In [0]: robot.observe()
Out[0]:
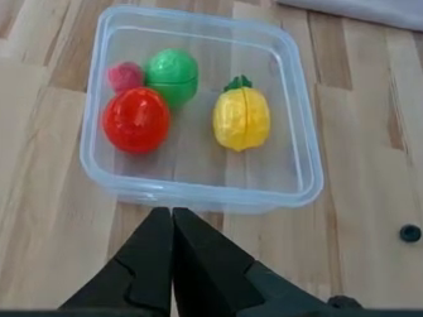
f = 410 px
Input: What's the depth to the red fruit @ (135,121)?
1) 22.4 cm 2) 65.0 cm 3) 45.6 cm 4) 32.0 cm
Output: 4) 32.0 cm
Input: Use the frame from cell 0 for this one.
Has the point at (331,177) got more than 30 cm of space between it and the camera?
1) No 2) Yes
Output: 2) Yes
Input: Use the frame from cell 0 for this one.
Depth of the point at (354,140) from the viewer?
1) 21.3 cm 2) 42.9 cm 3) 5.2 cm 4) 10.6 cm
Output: 2) 42.9 cm
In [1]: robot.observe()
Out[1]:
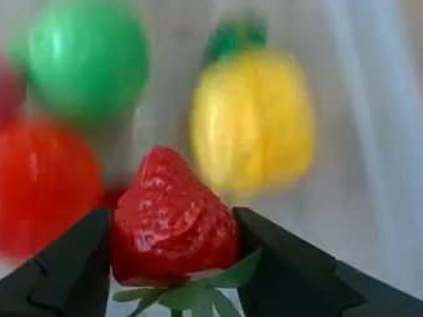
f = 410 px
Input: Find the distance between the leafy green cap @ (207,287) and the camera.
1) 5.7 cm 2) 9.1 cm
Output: 2) 9.1 cm
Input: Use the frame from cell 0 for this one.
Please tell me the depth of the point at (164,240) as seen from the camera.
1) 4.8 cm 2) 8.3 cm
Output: 2) 8.3 cm
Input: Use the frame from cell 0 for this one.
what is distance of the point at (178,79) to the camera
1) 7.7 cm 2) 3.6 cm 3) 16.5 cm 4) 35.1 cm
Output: 4) 35.1 cm
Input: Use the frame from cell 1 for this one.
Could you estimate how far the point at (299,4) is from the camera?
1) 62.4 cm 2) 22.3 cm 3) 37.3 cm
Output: 2) 22.3 cm
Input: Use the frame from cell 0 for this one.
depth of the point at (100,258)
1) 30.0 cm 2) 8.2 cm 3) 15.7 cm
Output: 1) 30.0 cm
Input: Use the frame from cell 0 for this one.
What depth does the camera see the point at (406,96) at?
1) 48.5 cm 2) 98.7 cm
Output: 1) 48.5 cm
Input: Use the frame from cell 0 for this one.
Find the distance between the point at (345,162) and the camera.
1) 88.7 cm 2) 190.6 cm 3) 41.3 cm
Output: 3) 41.3 cm
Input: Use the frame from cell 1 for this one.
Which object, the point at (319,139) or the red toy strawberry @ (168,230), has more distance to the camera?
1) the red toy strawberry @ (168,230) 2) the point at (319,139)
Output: 2) the point at (319,139)
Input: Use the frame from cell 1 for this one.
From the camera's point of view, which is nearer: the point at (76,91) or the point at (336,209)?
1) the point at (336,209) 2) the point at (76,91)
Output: 2) the point at (76,91)
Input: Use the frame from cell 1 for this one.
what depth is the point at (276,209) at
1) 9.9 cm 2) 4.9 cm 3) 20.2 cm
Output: 3) 20.2 cm
